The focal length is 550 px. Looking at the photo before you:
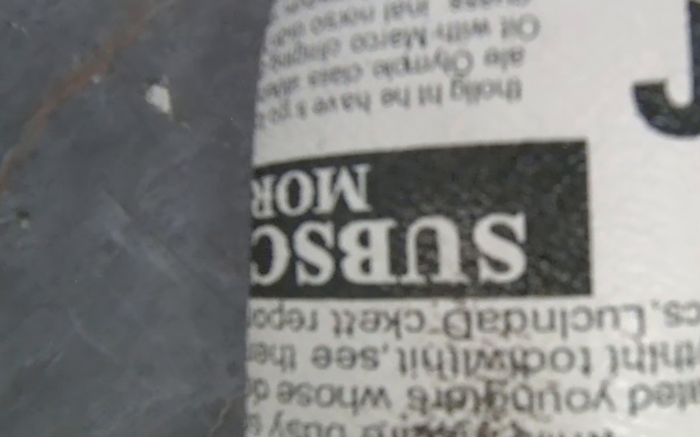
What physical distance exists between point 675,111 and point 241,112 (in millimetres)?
73

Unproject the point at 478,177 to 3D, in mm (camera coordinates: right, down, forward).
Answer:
(15, -4, 62)

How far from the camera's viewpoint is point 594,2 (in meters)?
0.062

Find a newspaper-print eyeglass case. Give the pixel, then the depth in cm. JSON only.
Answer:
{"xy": [480, 252], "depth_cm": 6.0}

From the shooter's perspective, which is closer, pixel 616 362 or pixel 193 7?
pixel 616 362

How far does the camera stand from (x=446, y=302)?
6.1 cm

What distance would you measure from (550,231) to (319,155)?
0.096ft

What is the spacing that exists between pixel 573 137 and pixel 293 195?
0.034m

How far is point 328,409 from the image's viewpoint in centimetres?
6.6

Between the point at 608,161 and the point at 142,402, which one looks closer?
the point at 608,161

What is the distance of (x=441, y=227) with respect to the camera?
62 mm

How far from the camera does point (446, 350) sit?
0.060 metres

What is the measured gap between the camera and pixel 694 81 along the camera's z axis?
0.060 metres

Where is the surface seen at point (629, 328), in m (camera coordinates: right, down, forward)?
(0.031, 0.011, 0.055)

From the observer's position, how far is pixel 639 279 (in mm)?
56

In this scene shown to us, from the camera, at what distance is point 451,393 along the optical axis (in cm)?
5.9

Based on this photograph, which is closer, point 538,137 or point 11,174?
point 538,137

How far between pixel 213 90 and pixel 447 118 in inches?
2.19
